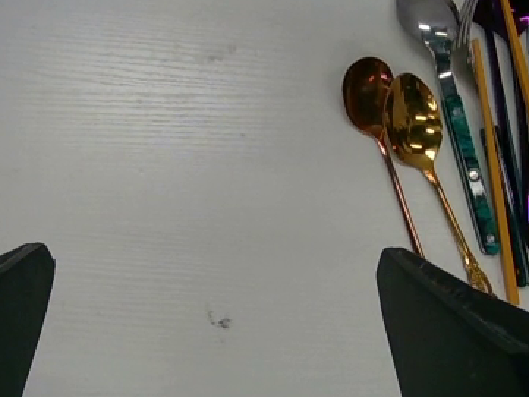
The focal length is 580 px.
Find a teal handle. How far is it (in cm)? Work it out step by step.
Location: (469, 169)
Opposite edges: (449, 94), (493, 254)
Size in the image = sqrt((493 - 449)^2 + (254 - 94)^2) = 166 px
Actual size ≈ 11.5 cm
Distance from the camera = focal length * actual size / size in the image = 580 * 11.5 / 166 = 40.2 cm
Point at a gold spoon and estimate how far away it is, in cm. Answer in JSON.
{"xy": [413, 125], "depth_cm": 37.3}
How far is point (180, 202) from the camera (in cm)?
39.4
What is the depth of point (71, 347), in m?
0.381
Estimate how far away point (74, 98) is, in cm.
39.8
